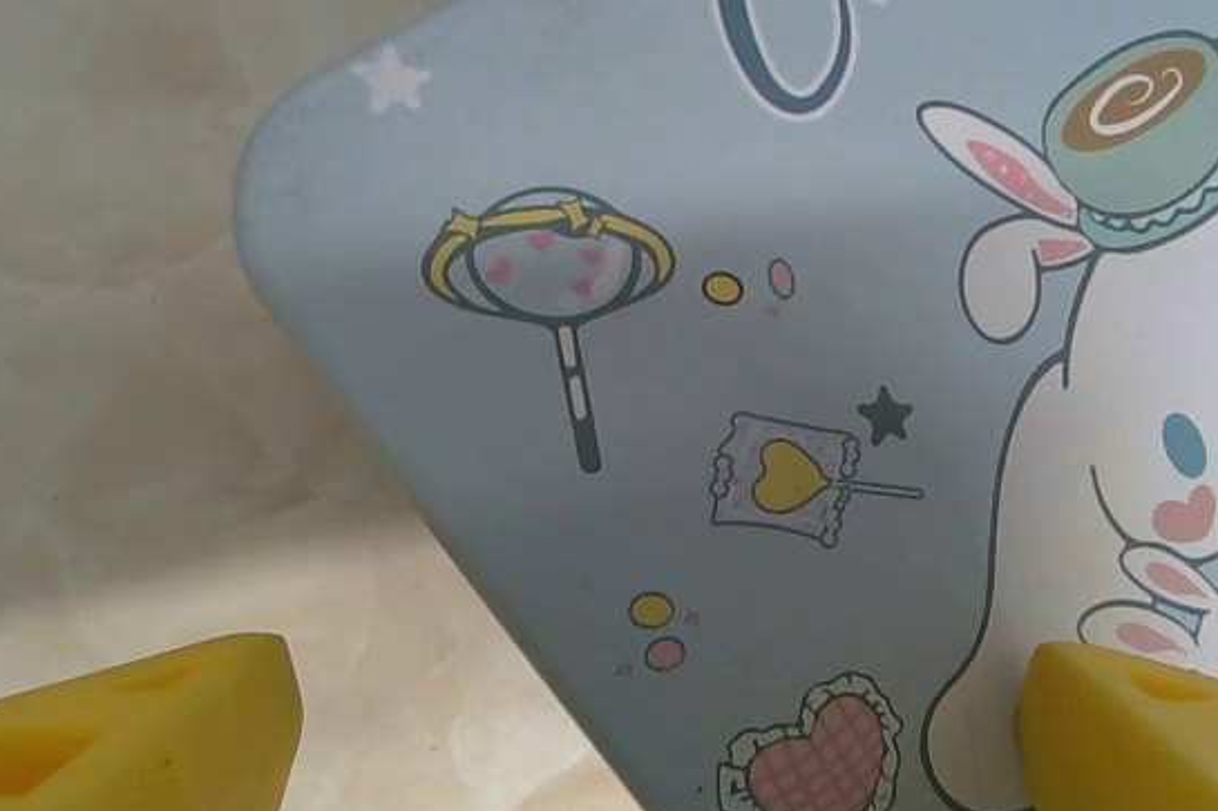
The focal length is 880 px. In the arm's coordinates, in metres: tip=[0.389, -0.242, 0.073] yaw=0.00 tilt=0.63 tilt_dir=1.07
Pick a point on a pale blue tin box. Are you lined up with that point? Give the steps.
Pale blue tin box: at (620, 380)
Where the gripper would land, going straight down: (659, 685)
Gap right in the image: about -0.008 m
Gap up in the image: about 0.032 m
Image right, in the arm's axes = (cos(yaw), sin(yaw)) = (cos(0.00), sin(0.00)) = (1.000, 0.000)
Image up, in the arm's axes = (-sin(yaw), cos(yaw)) = (0.000, 1.000)
Move = gap right * image right + gap up * image up = -0.008 * (1.000, 0.000) + 0.032 * (0.000, 1.000) = (-0.008, 0.032) m
New position = tip + move = (0.389, -0.242) + (-0.008, 0.032) = (0.381, -0.210) m
Distance to move = sqrt((-0.008)^2 + 0.032^2) = 0.033 m
Lined up (within 0.02 m)? 0.033 >= 0.02, so no
